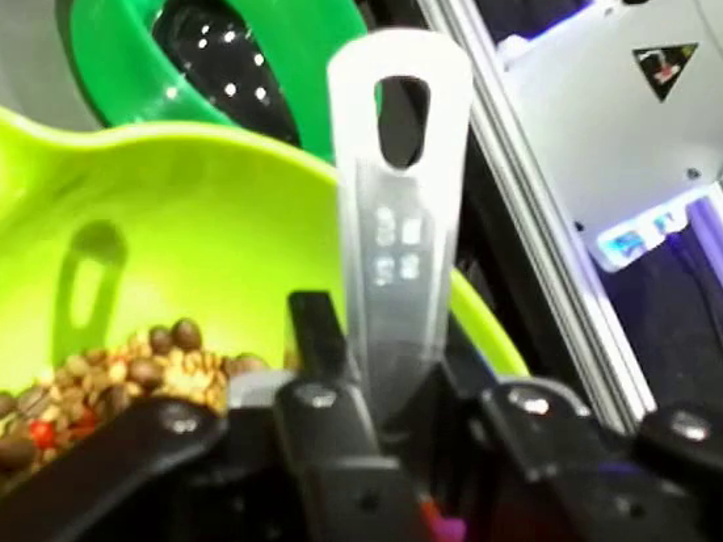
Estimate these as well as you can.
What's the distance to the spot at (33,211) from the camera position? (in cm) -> 19.9 cm
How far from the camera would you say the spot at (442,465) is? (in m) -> 0.146 m
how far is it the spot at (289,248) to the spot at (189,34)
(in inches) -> 4.8 in
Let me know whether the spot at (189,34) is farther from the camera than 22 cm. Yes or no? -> yes
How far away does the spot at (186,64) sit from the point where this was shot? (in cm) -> 33.1 cm
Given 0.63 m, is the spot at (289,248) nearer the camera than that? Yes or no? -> yes
